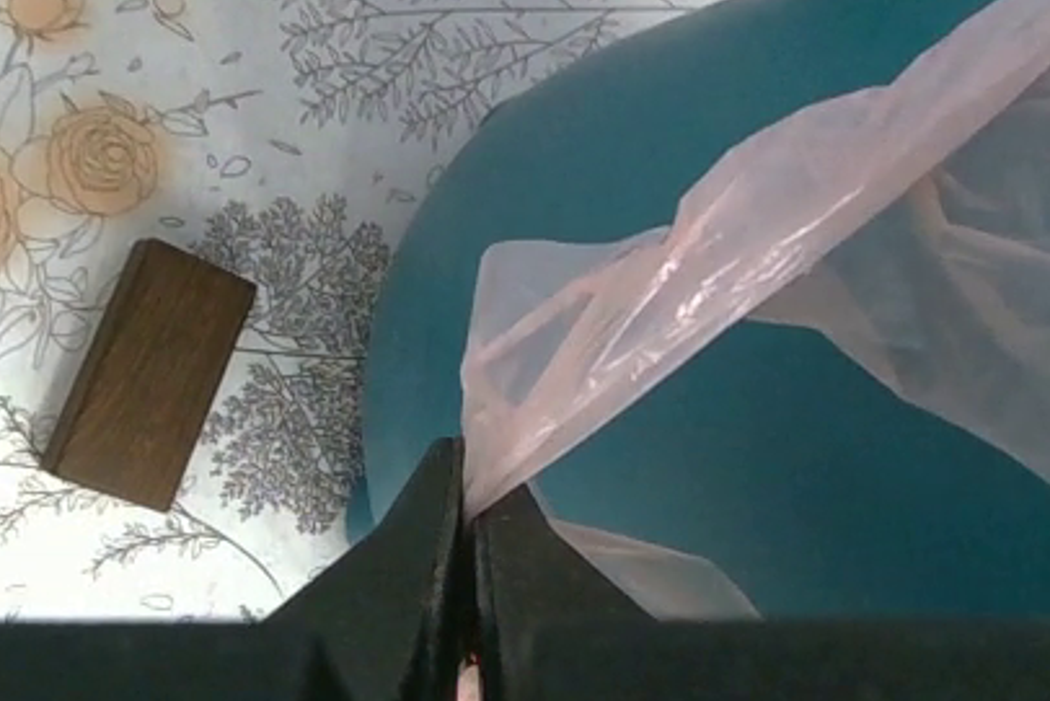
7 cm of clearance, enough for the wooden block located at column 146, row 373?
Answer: yes
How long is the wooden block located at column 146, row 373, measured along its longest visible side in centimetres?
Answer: 6.0 cm
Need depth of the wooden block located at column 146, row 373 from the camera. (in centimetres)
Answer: 26.2 cm
